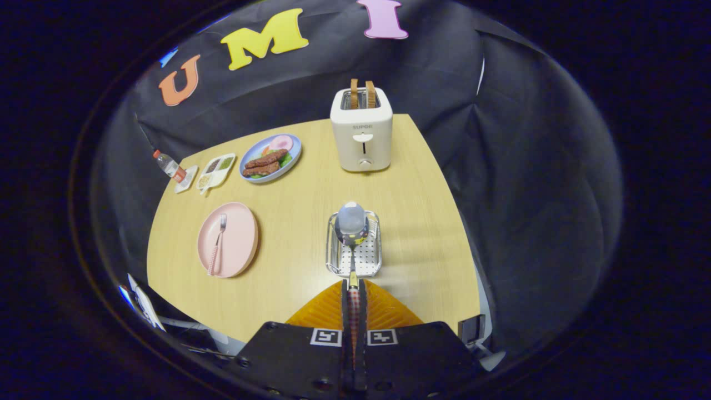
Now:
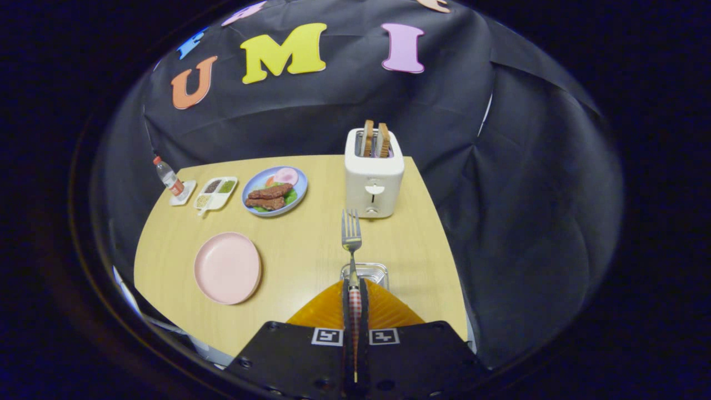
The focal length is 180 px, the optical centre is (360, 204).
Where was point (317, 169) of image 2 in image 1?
[311, 132]
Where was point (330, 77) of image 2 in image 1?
[314, 50]
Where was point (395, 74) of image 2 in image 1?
[379, 41]
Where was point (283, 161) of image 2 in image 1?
[277, 131]
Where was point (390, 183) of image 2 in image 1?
[378, 130]
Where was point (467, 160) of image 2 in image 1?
[469, 119]
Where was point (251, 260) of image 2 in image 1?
[249, 227]
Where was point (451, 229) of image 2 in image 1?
[459, 189]
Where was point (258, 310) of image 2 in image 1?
[258, 279]
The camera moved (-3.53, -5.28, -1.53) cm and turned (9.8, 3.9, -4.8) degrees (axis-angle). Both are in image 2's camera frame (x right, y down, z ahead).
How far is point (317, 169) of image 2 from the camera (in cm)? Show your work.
In image 1: (311, 132)
Lens distortion: too large to triangulate
Depth by eye ~ 60.2 cm
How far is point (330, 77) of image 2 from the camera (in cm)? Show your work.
In image 1: (314, 50)
Lens distortion: too large to triangulate
Depth by eye ~ 49.5 cm
